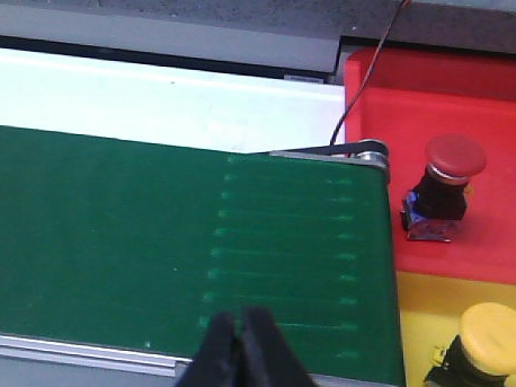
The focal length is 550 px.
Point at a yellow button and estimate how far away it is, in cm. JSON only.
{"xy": [500, 342], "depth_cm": 27.1}
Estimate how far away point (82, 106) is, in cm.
50.1
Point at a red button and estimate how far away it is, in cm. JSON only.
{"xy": [455, 156], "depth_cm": 35.9}
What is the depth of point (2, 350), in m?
0.28
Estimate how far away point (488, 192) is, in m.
0.45
